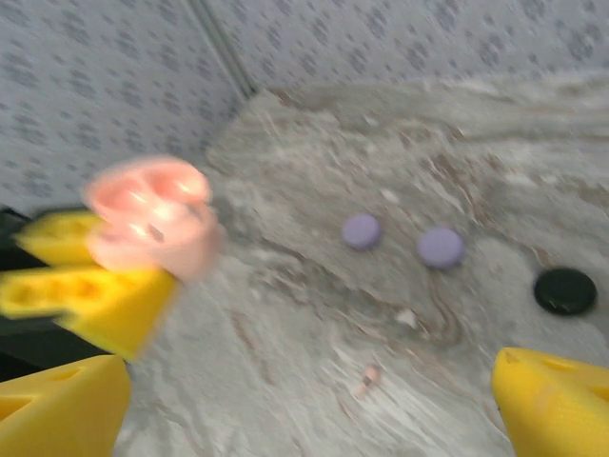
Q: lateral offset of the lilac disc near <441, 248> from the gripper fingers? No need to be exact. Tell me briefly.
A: Maybe 0.15 meters to the right.
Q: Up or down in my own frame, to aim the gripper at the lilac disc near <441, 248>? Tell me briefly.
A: The gripper should go down.
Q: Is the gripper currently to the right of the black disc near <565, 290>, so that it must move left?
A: no
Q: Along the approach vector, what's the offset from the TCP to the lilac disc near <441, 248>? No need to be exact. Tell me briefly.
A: The lilac disc near <441, 248> is 0.29 meters ahead.
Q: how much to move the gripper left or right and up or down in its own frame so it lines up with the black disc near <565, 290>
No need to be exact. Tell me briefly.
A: You'd move 0.24 meters to the right and 0.12 meters down.
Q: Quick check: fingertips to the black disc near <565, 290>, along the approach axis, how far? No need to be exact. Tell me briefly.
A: 0.21 meters more.
